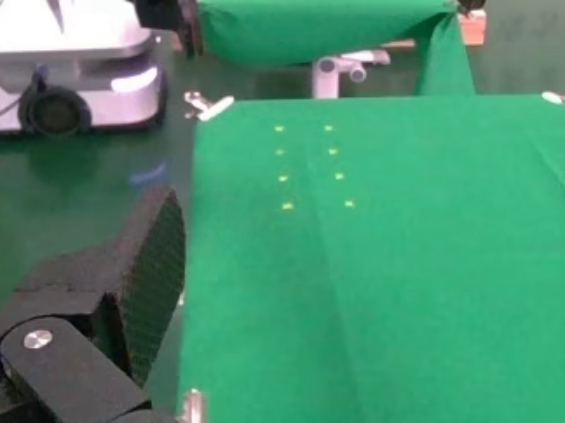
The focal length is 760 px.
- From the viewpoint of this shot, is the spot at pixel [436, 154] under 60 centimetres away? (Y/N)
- N
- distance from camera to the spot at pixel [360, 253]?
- 83.1 centimetres
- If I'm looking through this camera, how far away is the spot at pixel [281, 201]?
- 91.3 centimetres
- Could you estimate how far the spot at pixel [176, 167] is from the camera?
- 184.7 centimetres
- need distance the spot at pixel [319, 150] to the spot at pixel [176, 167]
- 89.4 centimetres
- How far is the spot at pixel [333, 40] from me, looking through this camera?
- 146.3 centimetres
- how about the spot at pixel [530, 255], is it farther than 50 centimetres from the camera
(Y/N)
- Y
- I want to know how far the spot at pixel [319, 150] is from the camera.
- 100.4 centimetres
